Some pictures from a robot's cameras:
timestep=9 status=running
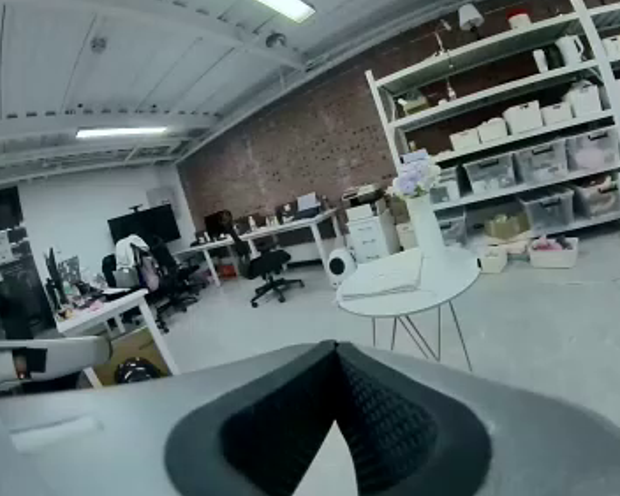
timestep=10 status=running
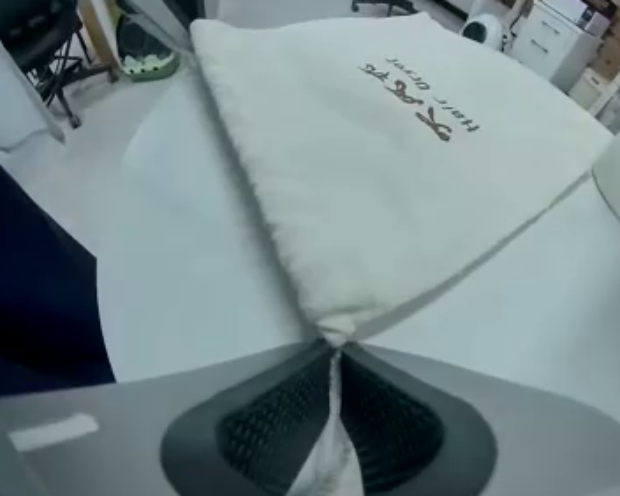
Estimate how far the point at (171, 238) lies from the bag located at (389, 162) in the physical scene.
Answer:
0.13 meters
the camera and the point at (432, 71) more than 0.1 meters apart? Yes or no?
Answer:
Yes
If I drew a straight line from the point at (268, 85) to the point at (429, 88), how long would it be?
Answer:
0.12 meters
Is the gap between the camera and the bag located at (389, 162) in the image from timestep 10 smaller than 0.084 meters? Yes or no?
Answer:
No
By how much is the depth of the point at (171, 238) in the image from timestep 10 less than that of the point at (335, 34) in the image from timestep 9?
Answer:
2.52 meters
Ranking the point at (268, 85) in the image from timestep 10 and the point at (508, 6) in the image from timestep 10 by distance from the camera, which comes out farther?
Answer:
The point at (508, 6) in the image from timestep 10
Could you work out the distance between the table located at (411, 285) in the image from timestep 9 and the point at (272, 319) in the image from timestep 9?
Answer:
2.07 meters
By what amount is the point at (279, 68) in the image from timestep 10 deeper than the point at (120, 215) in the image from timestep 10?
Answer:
0.03 meters
